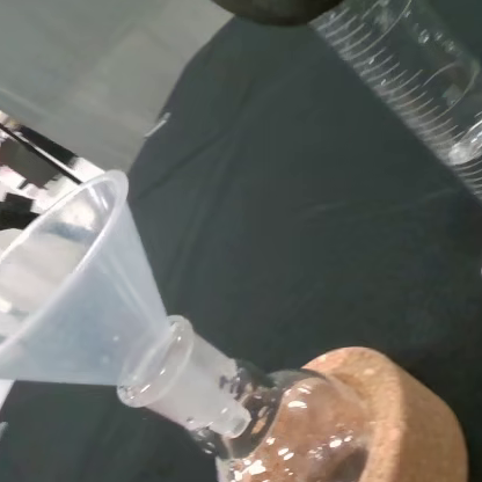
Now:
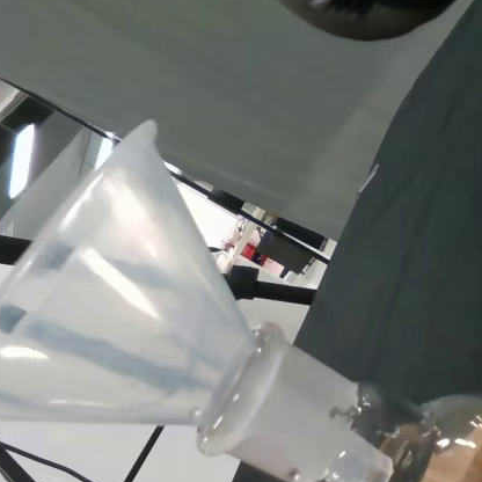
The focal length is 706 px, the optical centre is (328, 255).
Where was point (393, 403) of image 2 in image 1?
[255, 375]
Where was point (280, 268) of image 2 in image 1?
[20, 179]
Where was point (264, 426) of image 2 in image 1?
[178, 390]
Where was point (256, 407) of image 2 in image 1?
[175, 377]
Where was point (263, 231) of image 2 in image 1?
[4, 136]
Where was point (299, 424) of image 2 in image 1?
[199, 389]
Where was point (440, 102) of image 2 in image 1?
[241, 72]
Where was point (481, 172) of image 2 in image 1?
[282, 161]
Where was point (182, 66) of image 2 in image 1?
out of view
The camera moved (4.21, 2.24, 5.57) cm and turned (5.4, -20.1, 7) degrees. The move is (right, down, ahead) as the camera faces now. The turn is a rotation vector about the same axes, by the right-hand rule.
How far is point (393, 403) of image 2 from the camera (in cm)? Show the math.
Match in image 1: (255, 375)
Lens distortion: small
With the camera's turn undone = (255, 375) rotated by (-5.4, 20.1, -7) degrees = (528, 443)
Disparity in x = 528 - 393 = 135 px
Pixels from centre = 528 - 328 = 200 px
Depth = (focal length * move right - pixels from centre * move ahead) / disparity = (706 * 4.21 - 200 * 5.57) / 135 = (2972.26 - 1114) / 135 = 1858.26 / 135 = 13.8 cm
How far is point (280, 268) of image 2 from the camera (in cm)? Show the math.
Match in image 1: (20, 179)
Lens distortion: small
With the camera's turn undone = (20, 179) rotated by (-5.4, 20.1, -7) degrees = (283, 270)
Disparity in x = 283 - 280 = 3 px, too small to triangulate
Depth by eye ≈ 557.8 cm
